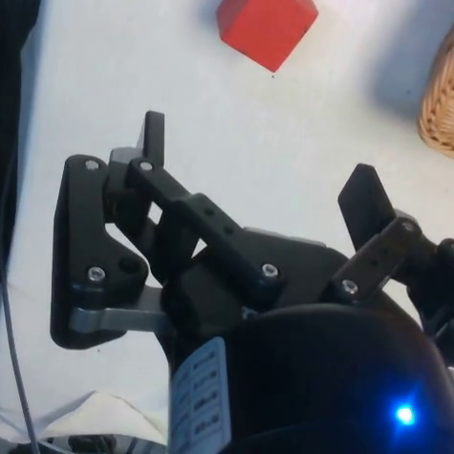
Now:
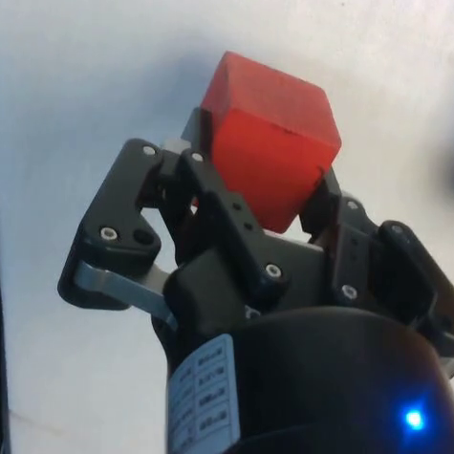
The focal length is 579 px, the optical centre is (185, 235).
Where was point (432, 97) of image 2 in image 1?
[368, 24]
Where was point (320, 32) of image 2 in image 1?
out of view
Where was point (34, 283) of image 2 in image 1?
[54, 153]
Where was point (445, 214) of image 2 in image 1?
[368, 116]
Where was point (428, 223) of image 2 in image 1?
[356, 123]
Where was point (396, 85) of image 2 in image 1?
[345, 12]
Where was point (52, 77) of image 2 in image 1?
out of view
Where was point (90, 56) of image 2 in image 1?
out of view
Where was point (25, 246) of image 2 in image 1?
[53, 118]
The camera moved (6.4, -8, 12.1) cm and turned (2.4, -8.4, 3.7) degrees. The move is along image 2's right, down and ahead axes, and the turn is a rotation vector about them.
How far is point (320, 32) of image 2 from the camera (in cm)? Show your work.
Match in image 1: out of view, so can't triangulate
Estimated depth ≈ 28.9 cm
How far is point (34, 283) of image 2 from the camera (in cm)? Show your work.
Match in image 1: (54, 153)
Lens distortion: small
Without the rotation = (54, 153) rotated by (-2.4, 8.4, -3.7) degrees = (137, 185)
Disparity in x = 137 - 34 = 103 px
Pixels from centre = 137 - 185 = -48 px
Depth = (focal length × move right - pixels from centre × move ahead) / disparity = (579 × 6.4 - (-48) × 12.1) / 103 = (3705.6 - (-580.8)) / 103 = 4286.4 / 103 = 41.6 cm
